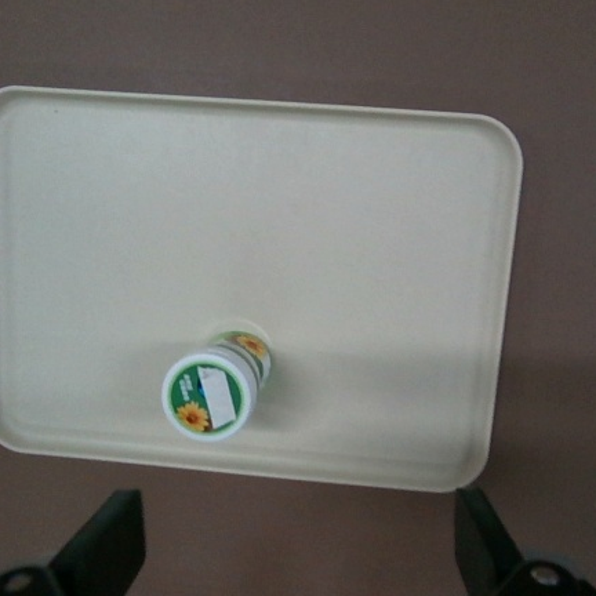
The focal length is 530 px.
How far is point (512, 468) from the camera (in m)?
0.398
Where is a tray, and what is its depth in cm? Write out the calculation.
Position in the image: (232, 213)
Edges: (227, 472), (250, 101)
Size in the image = √((250 - 227)² + (472 - 101)²) = 372 px
Real size ≈ 27.3 cm
Depth = focal length · real size / size in the image = 530 · 27.3 / 372 = 38.9 cm
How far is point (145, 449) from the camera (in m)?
0.407
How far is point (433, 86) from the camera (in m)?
0.362
